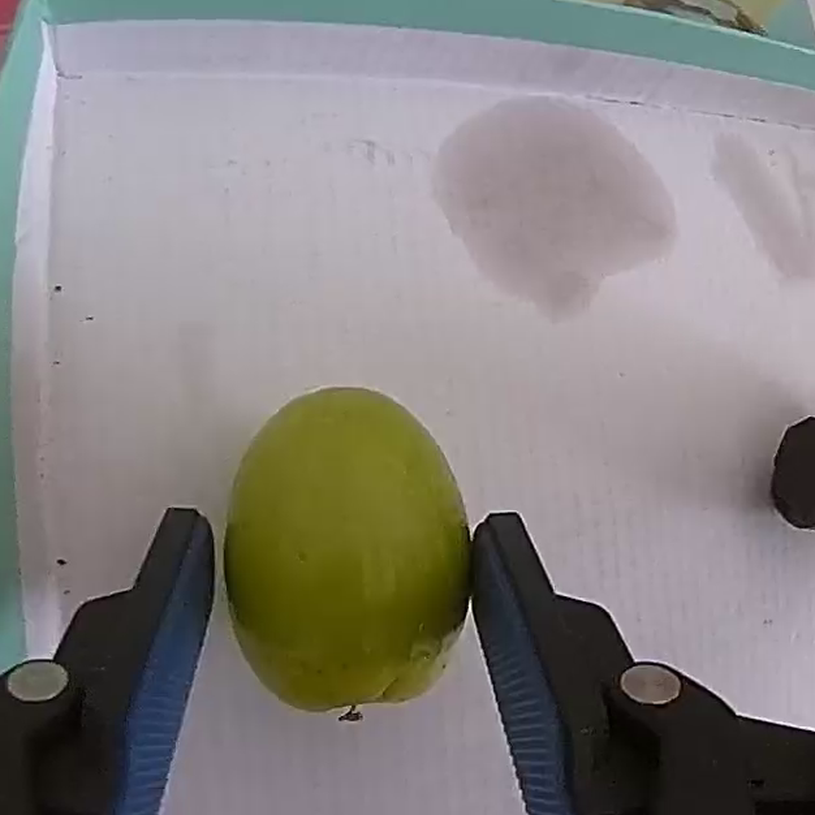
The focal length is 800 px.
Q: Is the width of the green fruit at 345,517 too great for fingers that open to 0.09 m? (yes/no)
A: No
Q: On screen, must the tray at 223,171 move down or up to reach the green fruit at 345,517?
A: down
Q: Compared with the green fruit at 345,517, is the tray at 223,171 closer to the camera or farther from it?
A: farther
